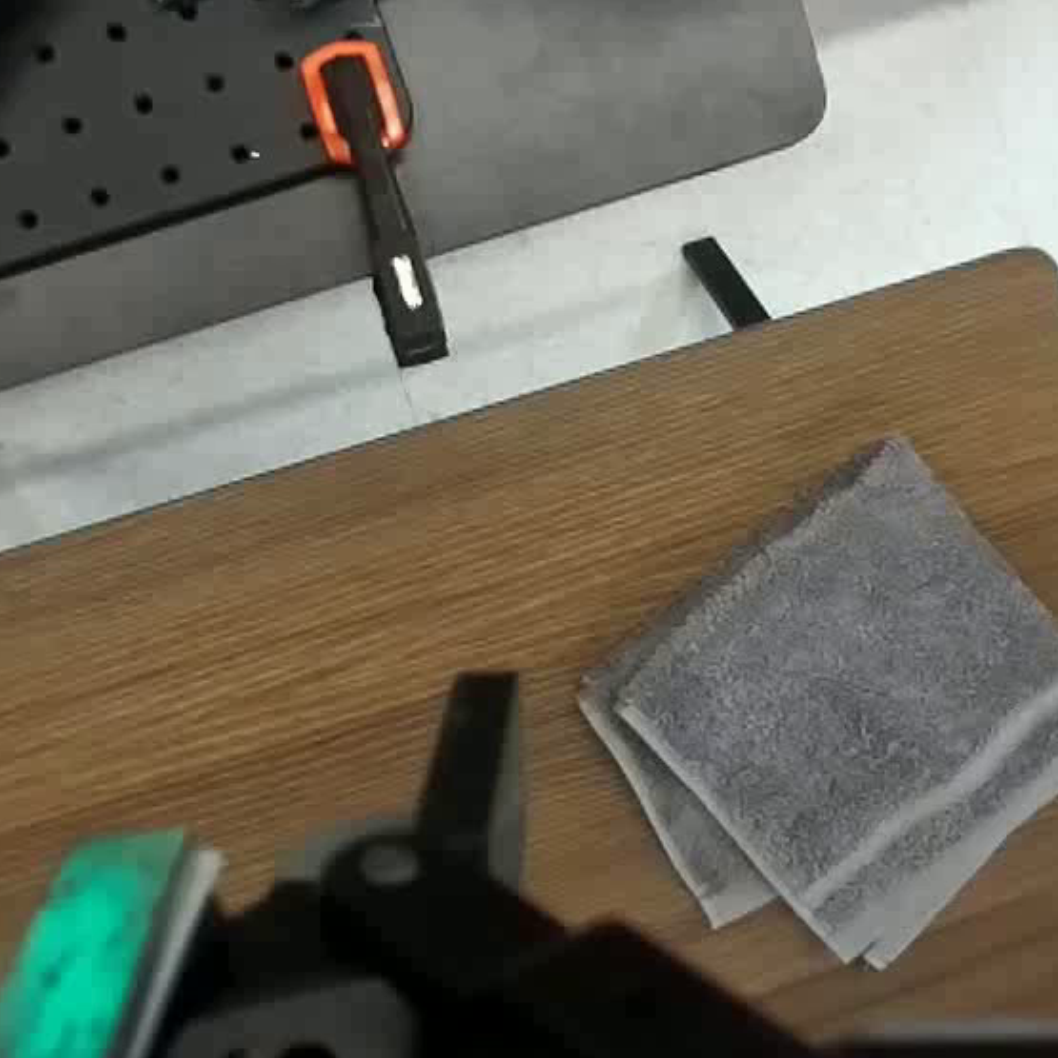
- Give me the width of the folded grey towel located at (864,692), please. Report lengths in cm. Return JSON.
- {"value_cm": 20.3}
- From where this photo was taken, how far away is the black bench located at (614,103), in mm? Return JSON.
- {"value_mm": 538}
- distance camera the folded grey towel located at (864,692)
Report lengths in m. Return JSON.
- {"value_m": 0.620}
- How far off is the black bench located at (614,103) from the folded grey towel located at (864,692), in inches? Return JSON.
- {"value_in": 10.6}
